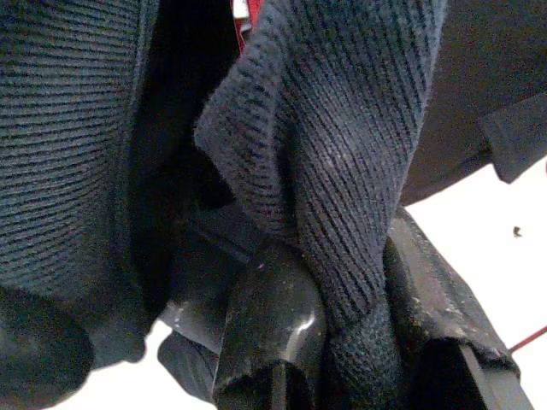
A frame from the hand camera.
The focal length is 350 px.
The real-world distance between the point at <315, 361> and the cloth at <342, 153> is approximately 3.5 cm.
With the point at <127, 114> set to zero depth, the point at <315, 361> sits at -2.1 cm.
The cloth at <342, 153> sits 5.6 cm from the camera.
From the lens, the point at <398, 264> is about 6.2 cm away.
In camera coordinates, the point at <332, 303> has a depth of 6.0 cm.
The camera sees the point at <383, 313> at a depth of 6.0 cm.
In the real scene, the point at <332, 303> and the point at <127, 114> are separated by 6.0 cm, point to point.
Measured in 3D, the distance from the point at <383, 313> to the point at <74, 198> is 6.7 cm.
